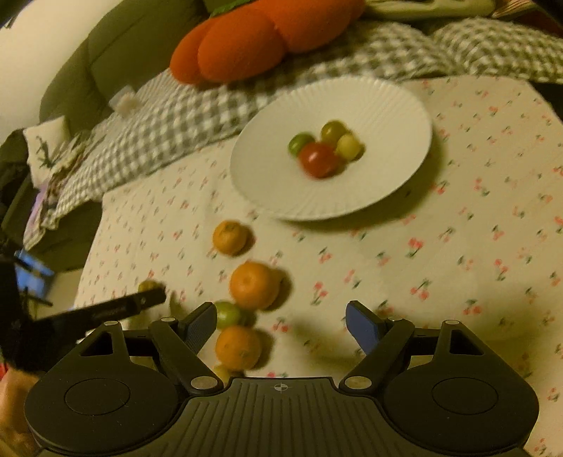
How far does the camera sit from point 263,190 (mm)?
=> 250 mm
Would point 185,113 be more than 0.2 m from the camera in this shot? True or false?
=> True
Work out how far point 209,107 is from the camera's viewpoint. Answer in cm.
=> 36.1 cm
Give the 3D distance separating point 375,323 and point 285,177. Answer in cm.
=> 20.0 cm
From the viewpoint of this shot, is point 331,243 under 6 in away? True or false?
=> False
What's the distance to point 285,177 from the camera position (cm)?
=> 26.6 cm
